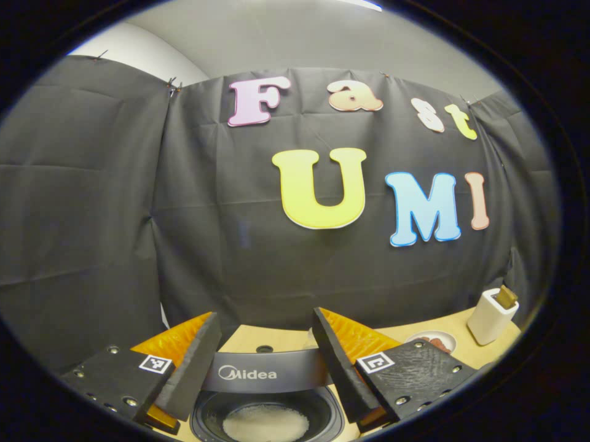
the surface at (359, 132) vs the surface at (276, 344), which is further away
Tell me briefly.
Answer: Farther: the surface at (359, 132)
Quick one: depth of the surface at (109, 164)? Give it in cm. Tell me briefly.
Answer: Close to 47.5 centimeters.
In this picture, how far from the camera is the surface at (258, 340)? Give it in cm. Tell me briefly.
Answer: I'd say 60.3 centimeters.
